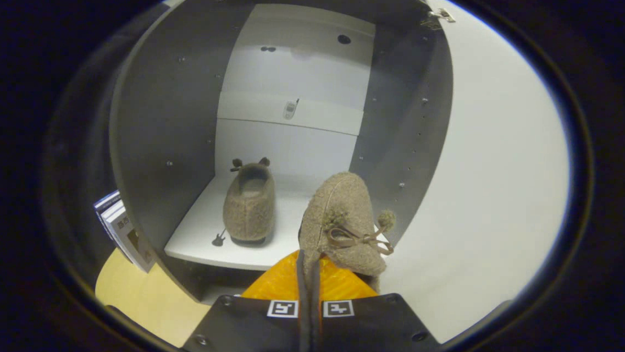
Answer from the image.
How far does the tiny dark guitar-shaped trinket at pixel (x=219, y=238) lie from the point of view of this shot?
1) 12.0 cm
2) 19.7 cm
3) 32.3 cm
2)
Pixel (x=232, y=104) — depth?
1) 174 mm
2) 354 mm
2)
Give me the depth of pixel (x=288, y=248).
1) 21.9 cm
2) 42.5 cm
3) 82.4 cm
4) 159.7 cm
1)
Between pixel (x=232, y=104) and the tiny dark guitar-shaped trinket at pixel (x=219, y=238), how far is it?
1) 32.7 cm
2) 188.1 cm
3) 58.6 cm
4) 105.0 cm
1)
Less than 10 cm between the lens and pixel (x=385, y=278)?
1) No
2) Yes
1)
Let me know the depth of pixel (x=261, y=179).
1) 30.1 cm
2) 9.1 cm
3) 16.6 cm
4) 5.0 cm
1)
